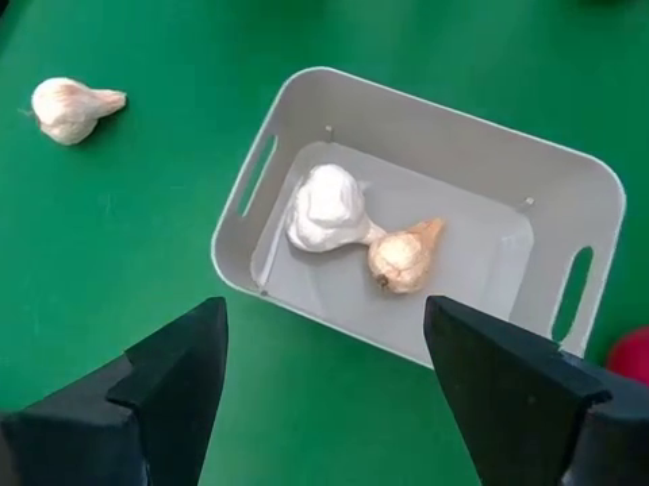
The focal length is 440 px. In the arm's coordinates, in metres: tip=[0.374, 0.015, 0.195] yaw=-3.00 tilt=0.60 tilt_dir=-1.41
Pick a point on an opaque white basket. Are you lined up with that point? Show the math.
Opaque white basket: pixel (552, 170)
Where the gripper would land if lowered straight down: (305, 347)
Error right in the picture ≈ 0.142 m
Error up in the picture ≈ 0.097 m
Picture right, in the arm's axes = (cos(yaw), sin(yaw)) = (cos(-3.00), sin(-3.00)) = (-0.990, -0.141)
Picture up, in the arm's axes = (-sin(yaw), cos(yaw)) = (0.141, -0.990)
Move = error right × picture right + error up × picture up = 0.142 × (-0.990, -0.141) + 0.097 × (0.141, -0.990) = (-0.127, -0.116) m
Target = tip + move = (0.374, 0.015) + (-0.127, -0.116) = (0.247, -0.101) m
Length of the move = √((-0.127)² + (-0.116)²) = 0.172 m
Lined up (within 0.02 m)? 0.172 ≥ 0.02, so no
